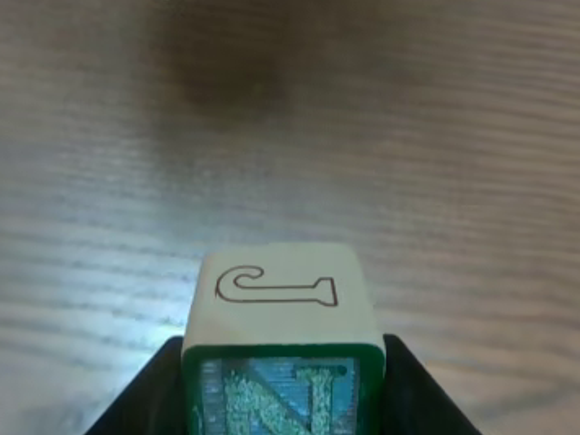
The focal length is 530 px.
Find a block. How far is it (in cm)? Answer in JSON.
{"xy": [285, 342], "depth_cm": 7.5}
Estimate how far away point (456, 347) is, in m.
0.19
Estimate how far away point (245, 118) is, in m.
0.17
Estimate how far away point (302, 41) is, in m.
0.17
